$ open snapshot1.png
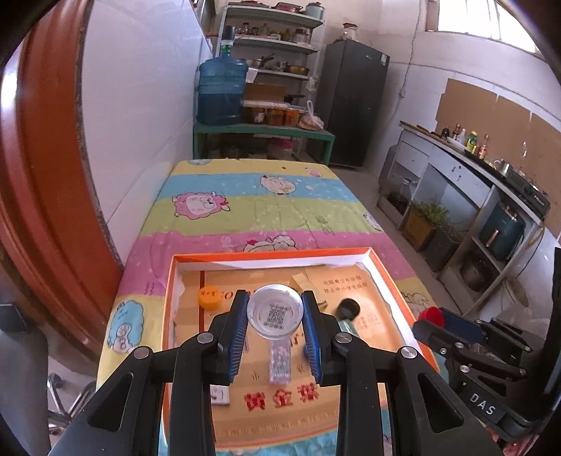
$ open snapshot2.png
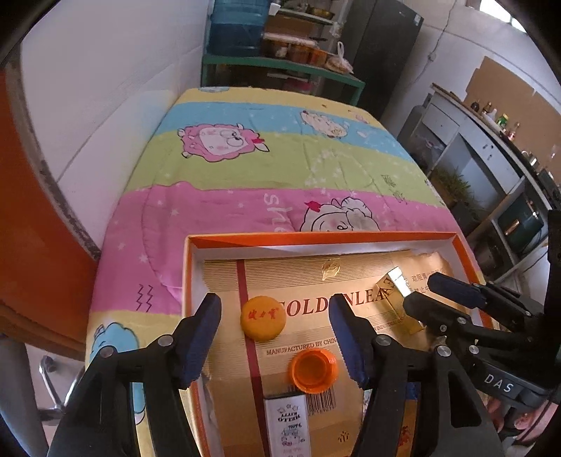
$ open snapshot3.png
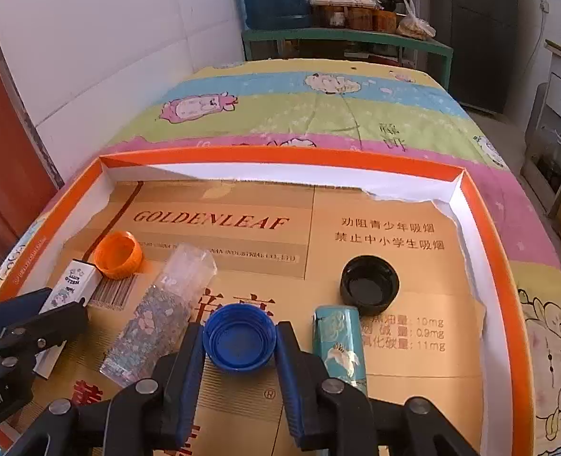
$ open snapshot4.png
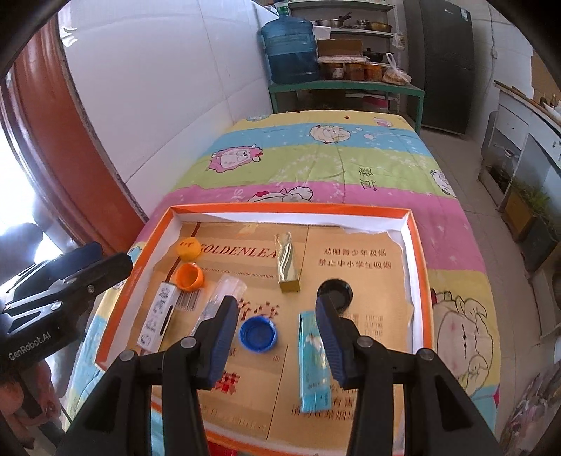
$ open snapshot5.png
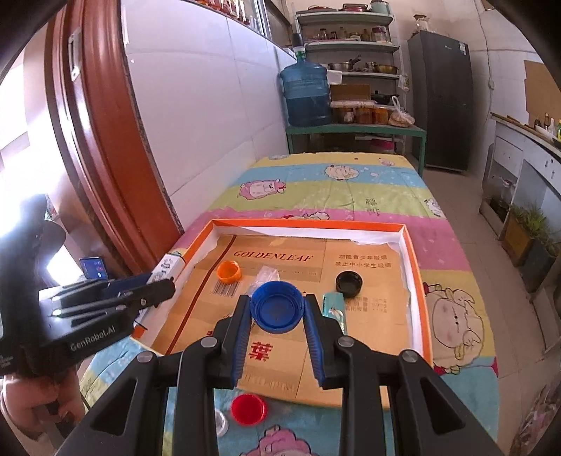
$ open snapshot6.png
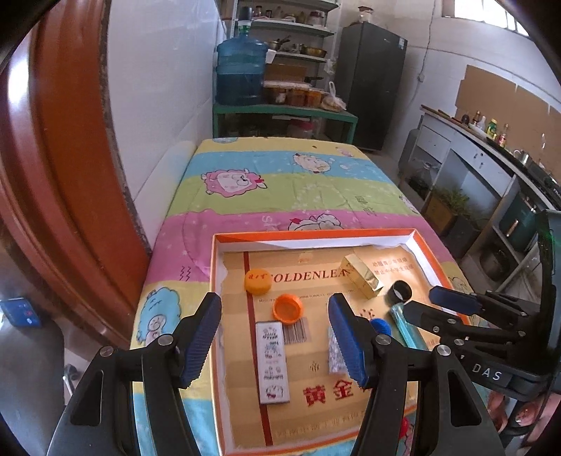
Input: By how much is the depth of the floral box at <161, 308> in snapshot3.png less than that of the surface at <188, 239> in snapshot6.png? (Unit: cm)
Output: 15.6
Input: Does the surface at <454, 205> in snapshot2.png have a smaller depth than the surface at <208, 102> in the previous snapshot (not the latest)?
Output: no
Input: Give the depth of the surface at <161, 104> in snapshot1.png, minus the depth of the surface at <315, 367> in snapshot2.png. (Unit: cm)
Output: 27.8
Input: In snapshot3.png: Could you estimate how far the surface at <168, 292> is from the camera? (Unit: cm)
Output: 12.9
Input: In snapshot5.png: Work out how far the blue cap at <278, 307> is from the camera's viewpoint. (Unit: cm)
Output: 12.0
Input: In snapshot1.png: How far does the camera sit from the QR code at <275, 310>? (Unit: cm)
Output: 11.2
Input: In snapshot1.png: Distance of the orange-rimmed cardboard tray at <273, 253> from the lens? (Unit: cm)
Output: 29.5
